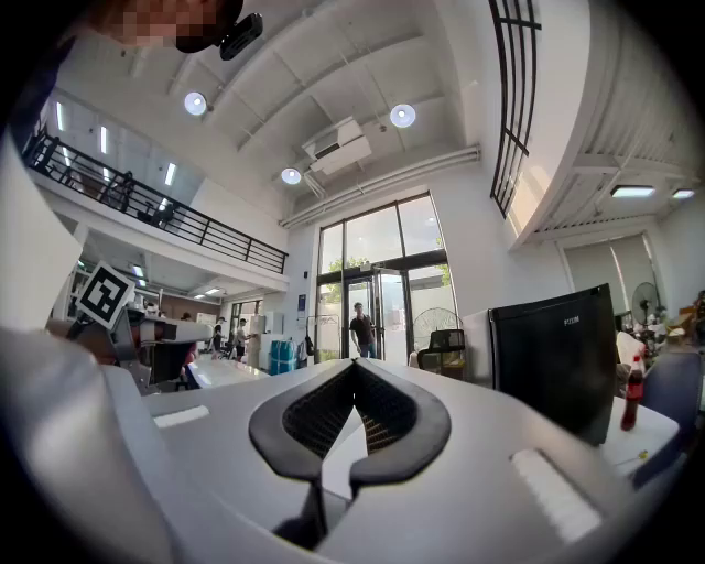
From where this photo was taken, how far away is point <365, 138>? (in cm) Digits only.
317.8
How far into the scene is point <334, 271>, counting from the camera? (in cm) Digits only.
472.5
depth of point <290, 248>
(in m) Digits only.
5.563
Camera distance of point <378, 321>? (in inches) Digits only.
145.2
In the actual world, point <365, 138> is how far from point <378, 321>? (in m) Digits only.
4.256
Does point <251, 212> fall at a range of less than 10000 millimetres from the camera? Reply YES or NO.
YES.
